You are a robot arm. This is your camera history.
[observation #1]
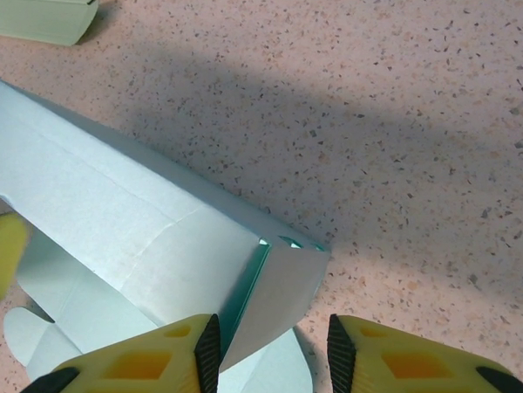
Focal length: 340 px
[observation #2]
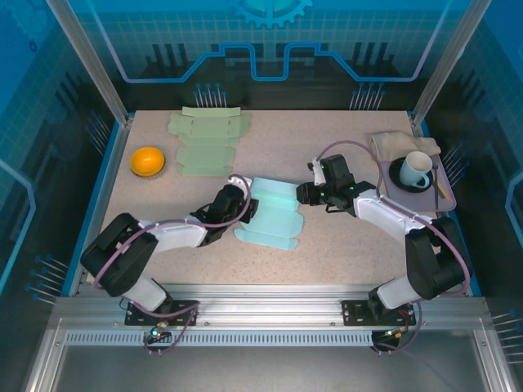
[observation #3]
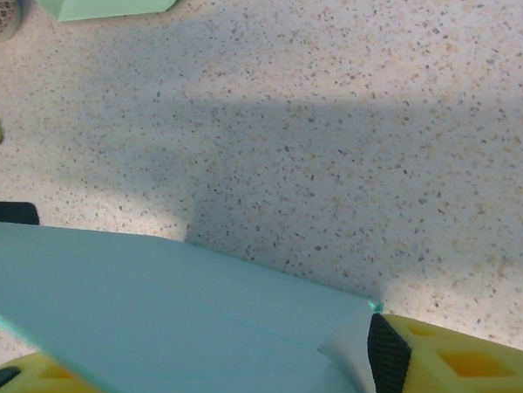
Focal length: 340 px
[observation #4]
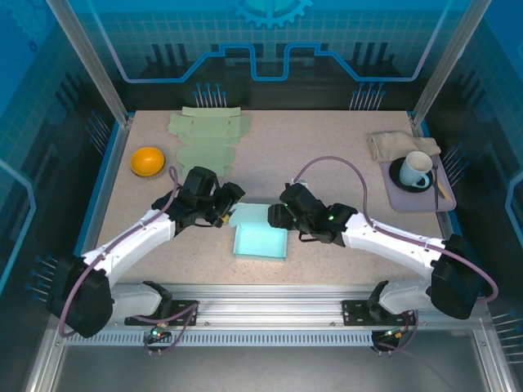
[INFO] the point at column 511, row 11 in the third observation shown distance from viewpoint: 20.6 cm.
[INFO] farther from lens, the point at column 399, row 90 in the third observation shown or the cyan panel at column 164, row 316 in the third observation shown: The point at column 399, row 90 in the third observation shown.
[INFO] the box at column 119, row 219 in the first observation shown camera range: 11.0 cm.
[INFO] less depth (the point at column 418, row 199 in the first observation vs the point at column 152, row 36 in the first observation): The point at column 418, row 199 in the first observation.
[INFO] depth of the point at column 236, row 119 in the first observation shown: 22.3 cm.
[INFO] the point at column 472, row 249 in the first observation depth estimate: 15.8 cm.
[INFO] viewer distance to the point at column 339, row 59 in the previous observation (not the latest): 24.5 cm.
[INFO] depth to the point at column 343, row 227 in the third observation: 22.1 cm.
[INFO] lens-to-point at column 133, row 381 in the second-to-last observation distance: 5.8 cm.
